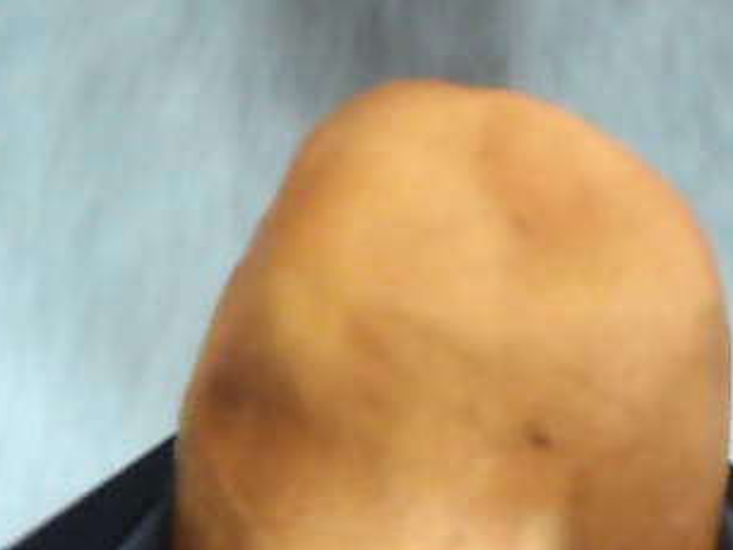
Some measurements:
Input: Which has the lower depth value, the point at (561, 277) or the point at (142, 275)? Tell me briefly.
Output: The point at (561, 277).
Input: Which has the lower depth value, the point at (169, 517) or the point at (710, 32)? Tell me briefly.
Output: The point at (169, 517).
Input: Find the depth of the point at (570, 157). Give it in centimeters. Tell me briefly.
Output: I'd say 9.8 centimetres.
Input: Can you tell how far the point at (407, 200) is from the camera? Give it in centimeters. Tell me briefly.
Output: Somewhere near 9.1 centimetres.
Input: What distance separates the point at (505, 397) from the camera? Give it in centimeters. Tell me briefly.
Output: The camera is 8.5 centimetres from the point at (505, 397).
